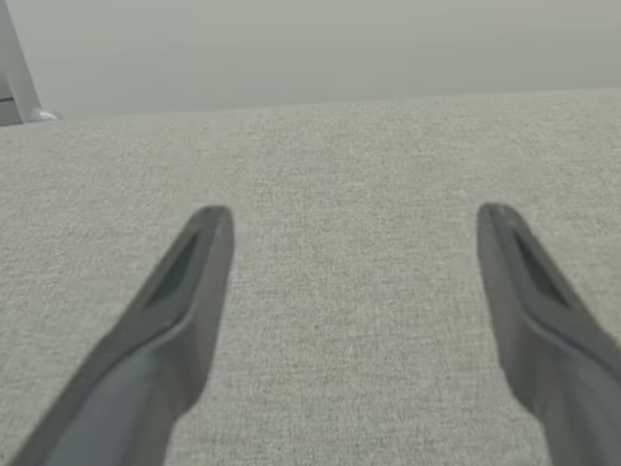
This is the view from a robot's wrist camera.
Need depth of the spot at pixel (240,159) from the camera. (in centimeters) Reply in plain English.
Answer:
Looking through the camera, the spot at pixel (240,159) is about 36.4 centimeters away.
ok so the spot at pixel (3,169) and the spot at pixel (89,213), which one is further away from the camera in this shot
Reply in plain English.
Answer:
Between the spot at pixel (3,169) and the spot at pixel (89,213), the greater distance from the camera belongs to the spot at pixel (3,169).
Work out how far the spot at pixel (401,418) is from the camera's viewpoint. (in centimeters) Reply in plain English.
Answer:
The spot at pixel (401,418) appears at a camera distance of 22.0 centimeters.
